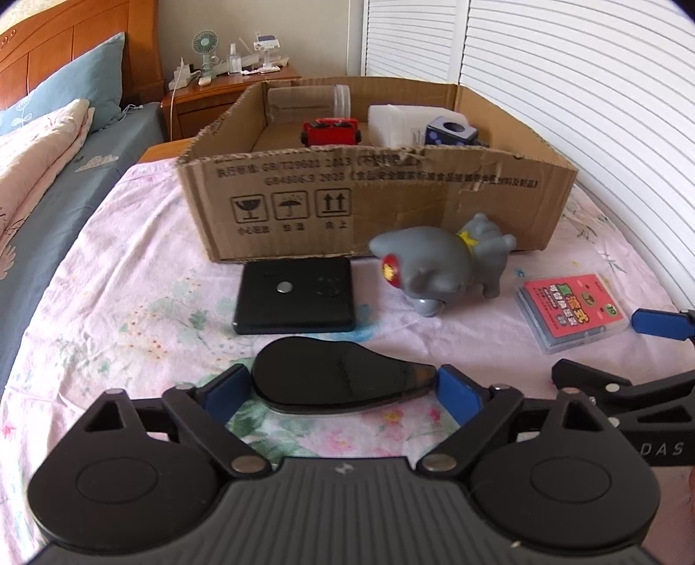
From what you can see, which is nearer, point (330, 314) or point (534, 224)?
point (330, 314)

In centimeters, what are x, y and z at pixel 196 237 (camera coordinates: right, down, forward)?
(-11.4, -4.2, 22.8)

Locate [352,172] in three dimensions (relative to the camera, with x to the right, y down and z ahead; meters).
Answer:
(0.004, -0.063, 0.163)

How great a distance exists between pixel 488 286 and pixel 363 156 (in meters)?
0.10

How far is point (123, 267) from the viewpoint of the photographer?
20.5cm

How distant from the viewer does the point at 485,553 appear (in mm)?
34

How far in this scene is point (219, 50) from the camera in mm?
980

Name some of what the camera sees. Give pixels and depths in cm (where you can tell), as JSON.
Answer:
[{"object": "floral sheet", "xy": [130, 304], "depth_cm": 18.2}, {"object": "clear card case", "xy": [569, 313]}, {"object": "black teardrop-shaped case", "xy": [343, 383], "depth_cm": 13.6}, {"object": "red toy", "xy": [332, 131], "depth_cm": 25.9}, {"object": "cardboard box", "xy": [348, 209], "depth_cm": 18.1}, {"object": "flat black square", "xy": [296, 296], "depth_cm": 17.9}]

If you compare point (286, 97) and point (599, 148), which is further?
point (599, 148)

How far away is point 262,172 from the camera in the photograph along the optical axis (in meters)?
0.16

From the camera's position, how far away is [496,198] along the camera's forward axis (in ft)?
0.58

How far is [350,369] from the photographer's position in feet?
0.46

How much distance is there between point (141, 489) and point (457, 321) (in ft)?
0.56

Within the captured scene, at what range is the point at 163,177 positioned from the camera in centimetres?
29.5

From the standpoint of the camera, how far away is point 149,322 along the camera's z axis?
0.17 m

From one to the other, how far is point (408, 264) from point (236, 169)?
0.10 metres

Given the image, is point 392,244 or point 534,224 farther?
point 534,224

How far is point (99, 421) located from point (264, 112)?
36.9 centimetres
